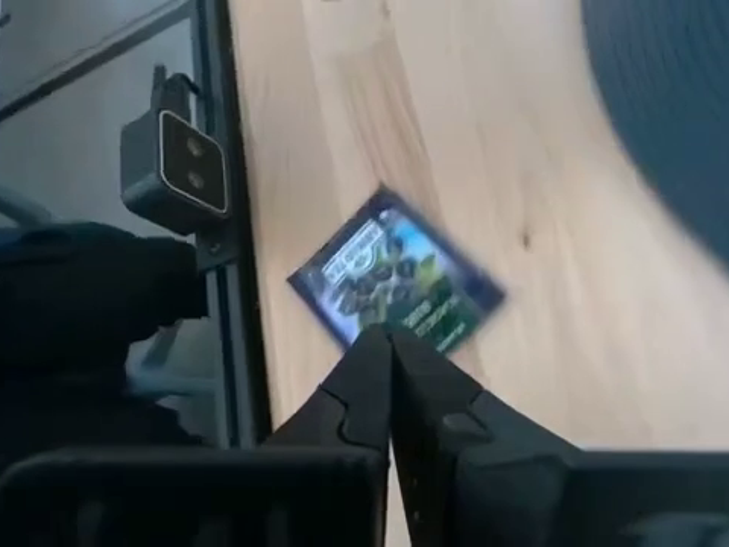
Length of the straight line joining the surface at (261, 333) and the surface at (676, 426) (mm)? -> 169 millimeters.
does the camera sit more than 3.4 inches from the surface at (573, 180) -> Yes.
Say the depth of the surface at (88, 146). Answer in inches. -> 60.3 inches.
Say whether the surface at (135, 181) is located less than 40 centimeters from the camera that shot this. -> Yes.
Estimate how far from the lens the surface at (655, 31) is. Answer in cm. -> 20.0 centimeters.
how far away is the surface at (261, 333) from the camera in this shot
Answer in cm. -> 23.6 centimeters.
